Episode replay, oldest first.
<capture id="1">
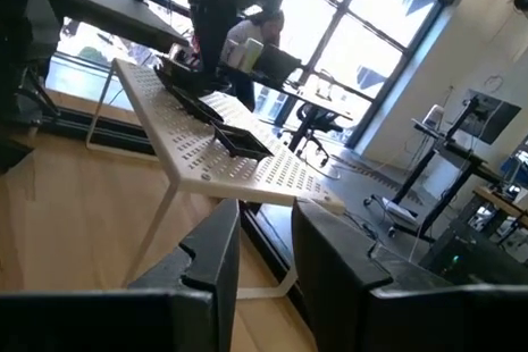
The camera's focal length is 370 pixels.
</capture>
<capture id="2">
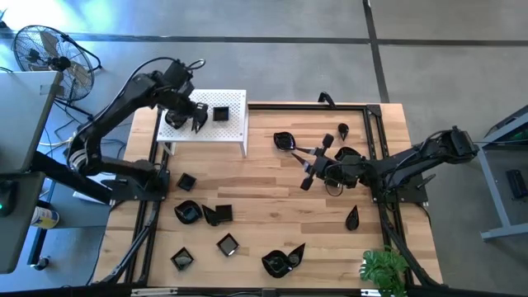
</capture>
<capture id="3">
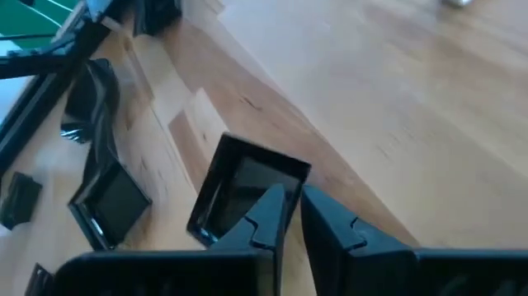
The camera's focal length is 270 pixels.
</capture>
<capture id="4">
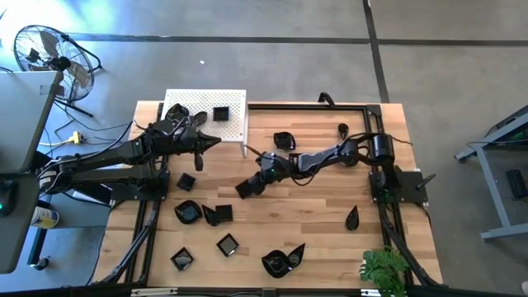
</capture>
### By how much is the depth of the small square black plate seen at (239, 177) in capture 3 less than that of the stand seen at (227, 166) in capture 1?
23.0 cm

